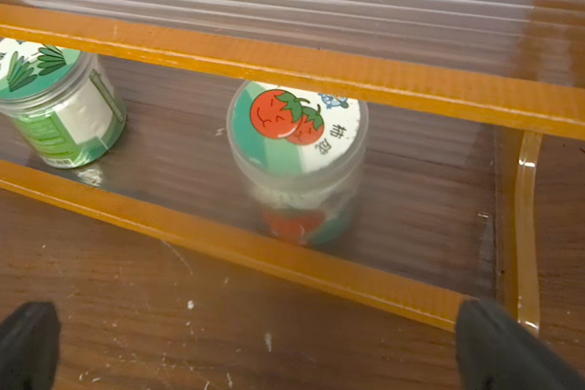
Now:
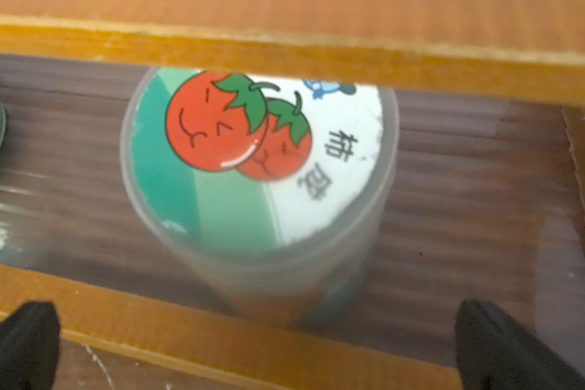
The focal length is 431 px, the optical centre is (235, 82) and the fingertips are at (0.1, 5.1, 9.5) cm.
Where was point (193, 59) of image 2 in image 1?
[278, 82]
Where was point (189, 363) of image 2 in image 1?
[243, 256]
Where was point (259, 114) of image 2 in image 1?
[298, 113]
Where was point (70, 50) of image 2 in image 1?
[230, 73]
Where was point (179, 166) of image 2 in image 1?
[256, 134]
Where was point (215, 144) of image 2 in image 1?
[275, 126]
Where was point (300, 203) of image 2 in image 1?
[315, 155]
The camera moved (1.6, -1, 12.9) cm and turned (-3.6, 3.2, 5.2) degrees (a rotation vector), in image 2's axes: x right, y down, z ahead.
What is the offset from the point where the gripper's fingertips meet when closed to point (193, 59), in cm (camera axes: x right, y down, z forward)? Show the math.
In image 1: (278, 82)
Lens distortion: small
With the camera's turn undone = (278, 82) rotated by (3.6, -3.2, -5.2) degrees = (252, 52)
Parallax in x = 252 - 193 = 59 px
Pixels from centre = 252 - 235 = 17 px
Depth = (focal length * move right - pixels from centre * move ahead) / parallax = (431 * 1.6 - 17 * 12.9) / 59 = (689.6 - 219.3) / 59 = 470.3 / 59 = 8.0 cm
Right of the camera = (x - centre x) * depth / focal length = (193 - 235) * 8.0 / 431 = -0.8 cm
Down from the camera = (y - centre y) * depth / focal length = (59 - 82) * 8.0 / 431 = -0.4 cm
From the fingertips = (right, down, depth) - fingertips = (-0.8, -0.4, 8.0) - (0.1, 5.1, 9.5) = (-0.9, -5.5, -1.5) cm
Is that point where the fingertips would close? no
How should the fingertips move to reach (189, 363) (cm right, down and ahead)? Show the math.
In image 1: (243, 256)
Lens distortion: small
With the camera's turn undone = (243, 256) rotated by (3.6, -3.2, -5.2) degrees = (233, 225)
Parallax in y = 225 - 363 = -138 px
Pixels from centre = 225 - 82 = 143 px
Depth = (focal length * move down - pixels from centre * move ahead) / parallax = (431 * (-1) - 143 * 12.9) / (-138) = (-431 - 1844.7) / (-138) = -2275.7 / (-138) = 16.5 cm
Right of the camera ≈ -1.8 cm
Down from the camera ≈ 10.1 cm
From the fingertips = (right, down, depth) - fingertips = (-1.8, 10.1, 16.5) - (0.1, 5.1, 9.5) = (-1.9, 5.0, 7.0) cm
Is that point where the fingertips would close? no
